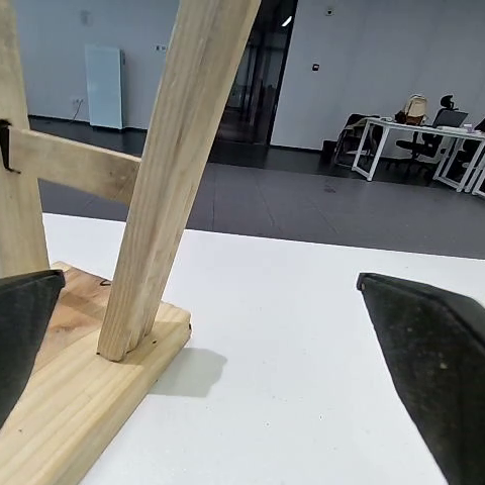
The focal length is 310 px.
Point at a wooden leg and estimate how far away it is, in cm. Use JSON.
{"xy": [210, 34], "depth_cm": 12.3}
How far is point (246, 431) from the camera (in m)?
0.19
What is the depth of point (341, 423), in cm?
19.9
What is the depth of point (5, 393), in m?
0.07
